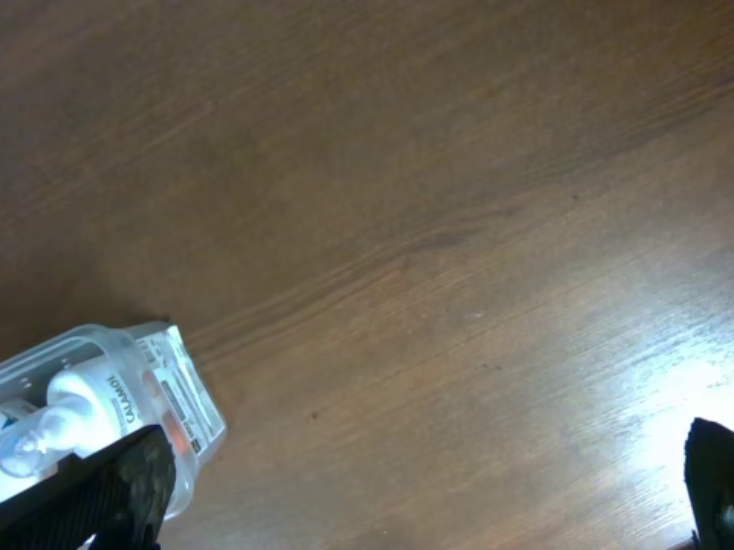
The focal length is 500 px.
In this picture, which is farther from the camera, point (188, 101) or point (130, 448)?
point (188, 101)

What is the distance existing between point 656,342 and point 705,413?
71 mm

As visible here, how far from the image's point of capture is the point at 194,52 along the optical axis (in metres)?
0.395

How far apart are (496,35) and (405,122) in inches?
3.74

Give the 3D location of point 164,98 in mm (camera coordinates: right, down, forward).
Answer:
(-157, -138, 400)

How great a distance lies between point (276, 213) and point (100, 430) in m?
0.189

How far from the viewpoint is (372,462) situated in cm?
40.6

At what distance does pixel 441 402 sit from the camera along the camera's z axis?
1.299 ft

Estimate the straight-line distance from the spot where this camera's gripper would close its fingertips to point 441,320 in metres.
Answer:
0.301

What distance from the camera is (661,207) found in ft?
1.201

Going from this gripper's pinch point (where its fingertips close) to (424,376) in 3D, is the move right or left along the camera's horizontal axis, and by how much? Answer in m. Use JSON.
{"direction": "right", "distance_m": 0.038}

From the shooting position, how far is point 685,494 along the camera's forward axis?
82mm

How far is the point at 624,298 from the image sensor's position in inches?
14.74

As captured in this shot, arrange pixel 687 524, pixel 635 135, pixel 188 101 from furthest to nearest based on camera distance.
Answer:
pixel 188 101, pixel 635 135, pixel 687 524

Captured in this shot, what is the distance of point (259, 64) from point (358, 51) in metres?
0.078

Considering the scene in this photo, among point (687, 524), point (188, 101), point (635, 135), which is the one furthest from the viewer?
point (188, 101)

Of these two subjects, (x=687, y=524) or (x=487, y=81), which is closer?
(x=687, y=524)

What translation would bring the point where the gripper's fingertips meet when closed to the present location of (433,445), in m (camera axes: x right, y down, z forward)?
(0.046, 0.104, 0.305)

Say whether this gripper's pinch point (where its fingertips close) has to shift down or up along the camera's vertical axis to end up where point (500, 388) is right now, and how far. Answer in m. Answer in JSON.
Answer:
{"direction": "down", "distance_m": 0.057}

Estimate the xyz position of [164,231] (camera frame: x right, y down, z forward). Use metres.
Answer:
(-0.160, -0.035, 0.408)

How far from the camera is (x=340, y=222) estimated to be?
393 mm

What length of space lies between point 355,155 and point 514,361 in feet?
0.674

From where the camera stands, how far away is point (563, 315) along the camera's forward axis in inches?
14.98

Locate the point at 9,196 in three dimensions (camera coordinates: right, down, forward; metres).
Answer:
(-0.284, -0.063, 0.420)

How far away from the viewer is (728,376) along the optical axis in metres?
0.370

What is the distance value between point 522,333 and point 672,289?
12.3cm

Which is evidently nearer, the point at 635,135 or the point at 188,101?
the point at 635,135
